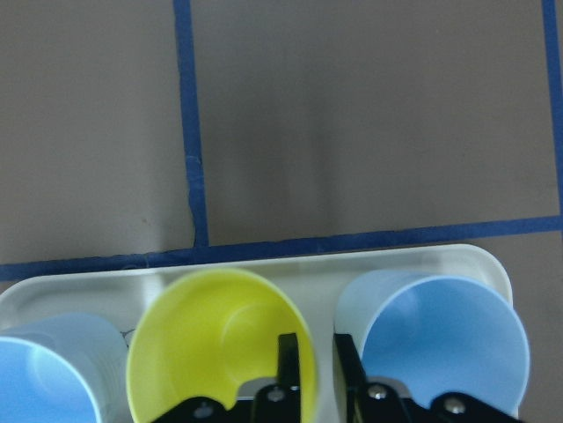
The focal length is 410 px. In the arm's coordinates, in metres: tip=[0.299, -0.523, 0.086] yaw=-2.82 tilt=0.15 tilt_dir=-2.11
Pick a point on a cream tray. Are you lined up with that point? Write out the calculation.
Cream tray: pixel (265, 270)
Where the gripper would land: (312, 353)
Error right in the image ≈ -0.014 m
Error up in the image ≈ 0.024 m
Image right, in the arm's axes = (cos(yaw), sin(yaw)) = (cos(-2.82), sin(-2.82)) = (-0.949, -0.316)
Image up, in the arm's axes = (-sin(yaw), cos(yaw)) = (0.316, -0.949)
Move = error right · image right + error up · image up = -0.014 · (-0.949, -0.316) + 0.024 · (0.316, -0.949) = (0.021, -0.018) m
Goal = tip + move = (0.299, -0.523) + (0.021, -0.018) = (0.320, -0.541) m
Length of the move = √(0.021² + (-0.018)²) = 0.028 m
Lined up (within 0.02 m)? 0.028 ≥ 0.02, so no
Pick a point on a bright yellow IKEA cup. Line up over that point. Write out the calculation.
Bright yellow IKEA cup: pixel (211, 353)
Where the gripper would land: (312, 353)
Error right in the image ≈ -0.044 m
Error up in the image ≈ -0.014 m
Image right, in the arm's axes = (cos(yaw), sin(yaw)) = (cos(-2.82), sin(-2.82)) = (-0.949, -0.316)
Image up, in the arm's axes = (-sin(yaw), cos(yaw)) = (0.316, -0.949)
Move = error right · image right + error up · image up = -0.044 · (-0.949, -0.316) + (-0.014) · (0.316, -0.949) = (0.037, 0.027) m
Goal = tip + move = (0.299, -0.523) + (0.037, 0.027) = (0.336, -0.496) m
Length of the move = √(0.037² + 0.027²) = 0.046 m
Lined up already (within 0.02 m)? 0.046 ≥ 0.02, so no
